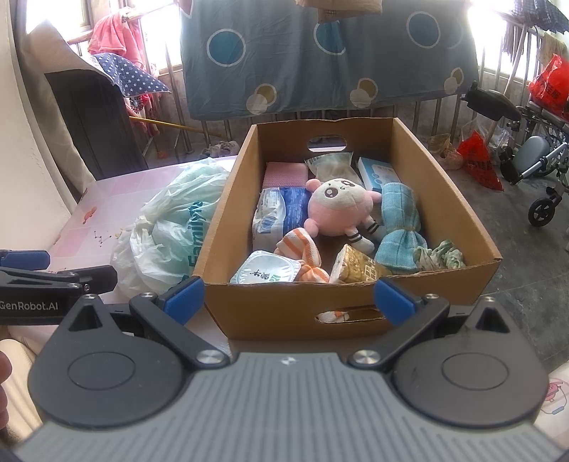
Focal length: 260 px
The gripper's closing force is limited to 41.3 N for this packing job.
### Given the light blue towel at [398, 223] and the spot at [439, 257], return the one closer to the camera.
The spot at [439, 257].

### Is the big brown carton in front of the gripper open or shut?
It is open at the top.

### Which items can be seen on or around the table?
Carton, plush toy, bundled cloths, packets, whitish plastic bag

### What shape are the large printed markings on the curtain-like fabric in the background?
They are round circles.

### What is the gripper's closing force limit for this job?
The closing force limit is 41.3 N.

